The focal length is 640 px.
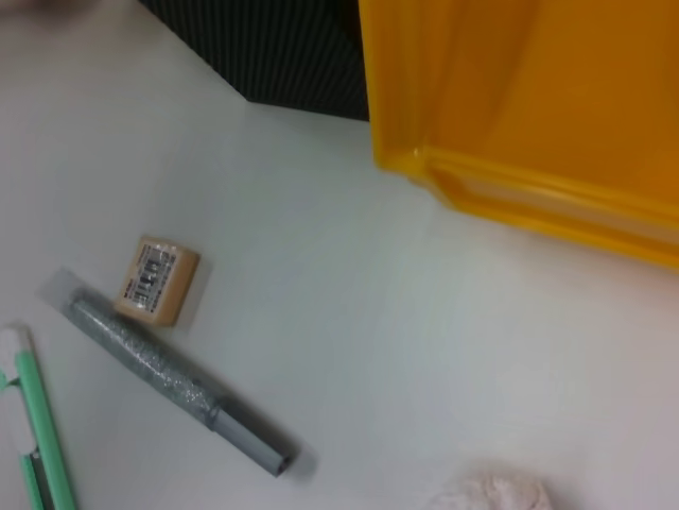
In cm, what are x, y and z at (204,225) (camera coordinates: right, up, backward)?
(-5.8, 1.3, -26.2)

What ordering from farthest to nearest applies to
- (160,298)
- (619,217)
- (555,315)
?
(160,298) > (555,315) > (619,217)

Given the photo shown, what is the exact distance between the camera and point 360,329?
0.765 feet

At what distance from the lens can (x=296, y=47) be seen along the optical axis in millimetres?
197

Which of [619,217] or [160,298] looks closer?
[619,217]

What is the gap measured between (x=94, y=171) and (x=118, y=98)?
0.114 feet

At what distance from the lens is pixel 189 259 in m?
0.25

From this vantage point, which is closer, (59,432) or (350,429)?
(350,429)

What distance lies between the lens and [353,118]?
250mm

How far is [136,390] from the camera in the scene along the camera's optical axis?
0.26 metres

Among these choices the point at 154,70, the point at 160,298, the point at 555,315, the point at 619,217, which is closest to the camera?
the point at 619,217

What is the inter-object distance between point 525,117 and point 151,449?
186mm

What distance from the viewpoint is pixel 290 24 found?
0.599ft

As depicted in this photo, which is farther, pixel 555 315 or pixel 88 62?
pixel 88 62

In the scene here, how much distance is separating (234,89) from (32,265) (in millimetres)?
118

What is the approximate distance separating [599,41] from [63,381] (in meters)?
0.24

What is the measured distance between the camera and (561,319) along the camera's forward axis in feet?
0.70

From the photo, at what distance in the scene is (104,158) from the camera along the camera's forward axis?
28.5 centimetres

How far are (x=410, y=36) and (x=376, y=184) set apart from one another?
0.319 ft

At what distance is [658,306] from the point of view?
0.672 feet

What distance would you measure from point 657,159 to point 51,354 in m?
0.24

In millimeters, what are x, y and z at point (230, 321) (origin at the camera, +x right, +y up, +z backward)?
(-45, -25, -250)

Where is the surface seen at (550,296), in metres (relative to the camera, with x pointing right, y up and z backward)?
(0.068, -0.013, -0.215)
